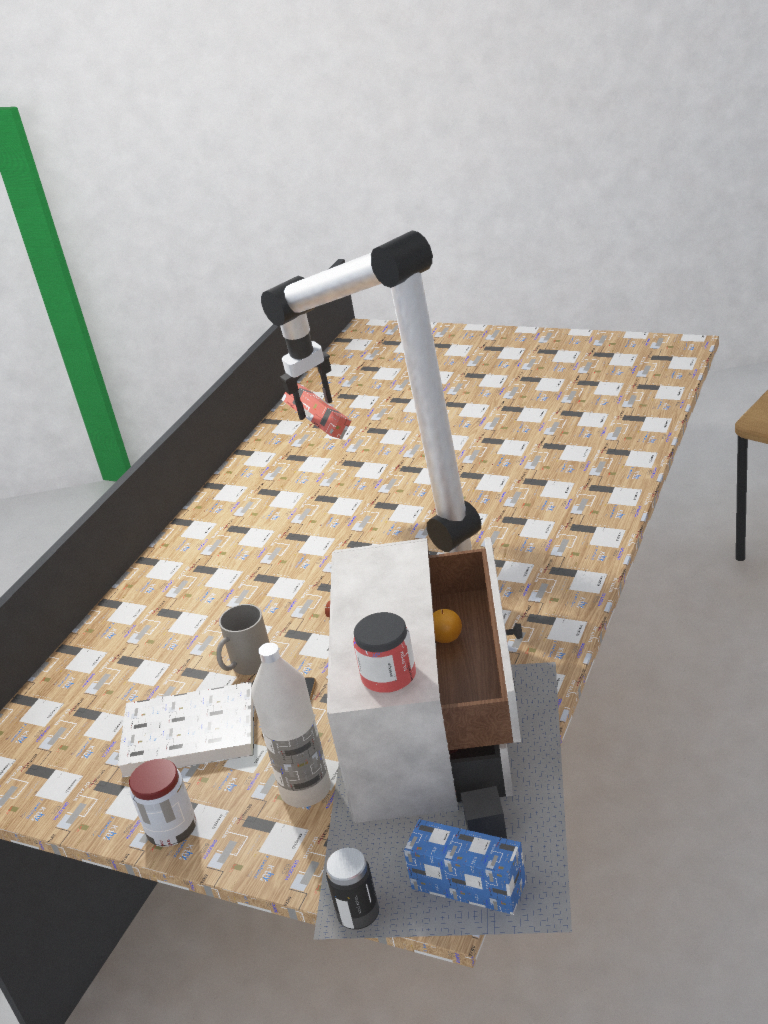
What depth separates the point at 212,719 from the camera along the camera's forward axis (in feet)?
7.158

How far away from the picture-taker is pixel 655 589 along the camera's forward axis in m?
3.540

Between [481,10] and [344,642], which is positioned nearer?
[344,642]

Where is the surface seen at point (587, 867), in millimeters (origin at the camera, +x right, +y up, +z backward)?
(465, -813, -2767)

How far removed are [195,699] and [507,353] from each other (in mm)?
1436

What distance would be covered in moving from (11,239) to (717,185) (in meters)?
2.384

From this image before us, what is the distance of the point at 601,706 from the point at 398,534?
2.967 feet

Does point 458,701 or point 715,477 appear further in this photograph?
point 715,477

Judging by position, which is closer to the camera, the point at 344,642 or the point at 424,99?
the point at 344,642

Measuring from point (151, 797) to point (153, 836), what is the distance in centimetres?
9.3

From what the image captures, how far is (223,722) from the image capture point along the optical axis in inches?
85.48

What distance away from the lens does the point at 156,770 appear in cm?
196.0

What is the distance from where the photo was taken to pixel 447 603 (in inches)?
86.49

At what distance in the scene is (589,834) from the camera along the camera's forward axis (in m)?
2.843

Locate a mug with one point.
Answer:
[242,638]

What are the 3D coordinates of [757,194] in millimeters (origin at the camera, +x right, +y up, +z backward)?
(1286, 1093, -4164)

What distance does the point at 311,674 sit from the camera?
2.289m

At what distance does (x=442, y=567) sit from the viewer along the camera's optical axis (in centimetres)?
218.5
